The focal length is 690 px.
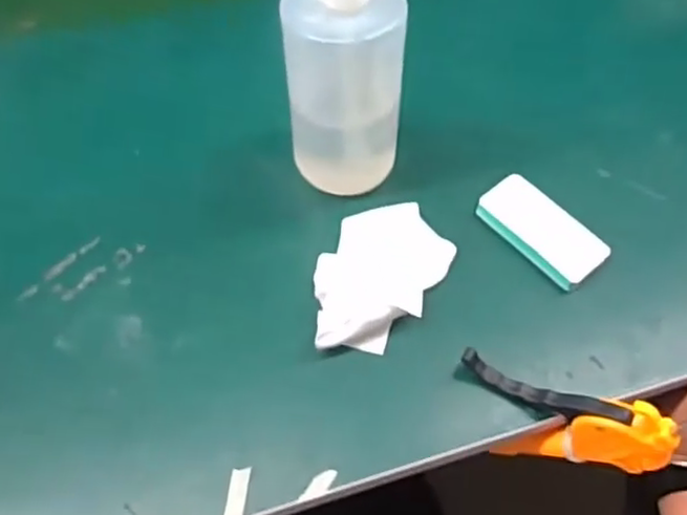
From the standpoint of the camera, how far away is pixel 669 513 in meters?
0.461

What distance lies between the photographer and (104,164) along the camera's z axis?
53.0cm

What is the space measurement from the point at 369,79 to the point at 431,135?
11.0 cm

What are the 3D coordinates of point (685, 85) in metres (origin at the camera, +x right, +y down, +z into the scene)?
(0.288, -0.144, 0.573)

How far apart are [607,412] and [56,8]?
0.850m

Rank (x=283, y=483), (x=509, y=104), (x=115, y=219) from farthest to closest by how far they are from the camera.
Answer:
(x=509, y=104) → (x=115, y=219) → (x=283, y=483)

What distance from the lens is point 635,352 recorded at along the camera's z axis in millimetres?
446

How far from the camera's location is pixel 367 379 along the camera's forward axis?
43.6 centimetres

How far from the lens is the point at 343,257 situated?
461 mm

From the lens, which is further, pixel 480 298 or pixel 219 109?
pixel 219 109

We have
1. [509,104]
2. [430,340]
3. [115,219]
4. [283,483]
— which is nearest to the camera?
[283,483]

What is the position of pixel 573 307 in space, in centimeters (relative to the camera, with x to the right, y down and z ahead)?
(15.9, 3.5, 47.0)

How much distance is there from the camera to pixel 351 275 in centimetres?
45.1

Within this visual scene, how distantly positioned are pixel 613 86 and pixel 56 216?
0.448 metres

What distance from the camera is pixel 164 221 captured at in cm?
50.5

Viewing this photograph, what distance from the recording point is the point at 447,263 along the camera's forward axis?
475 mm

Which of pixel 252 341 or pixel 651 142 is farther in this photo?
pixel 651 142

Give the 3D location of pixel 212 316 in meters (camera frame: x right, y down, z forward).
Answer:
(-0.086, 0.040, 0.464)

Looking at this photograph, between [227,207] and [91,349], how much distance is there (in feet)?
0.459

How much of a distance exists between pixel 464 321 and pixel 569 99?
0.747 ft

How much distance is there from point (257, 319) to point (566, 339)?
20.7 centimetres

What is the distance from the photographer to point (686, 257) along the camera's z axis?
0.495 metres

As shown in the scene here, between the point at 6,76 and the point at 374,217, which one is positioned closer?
the point at 374,217
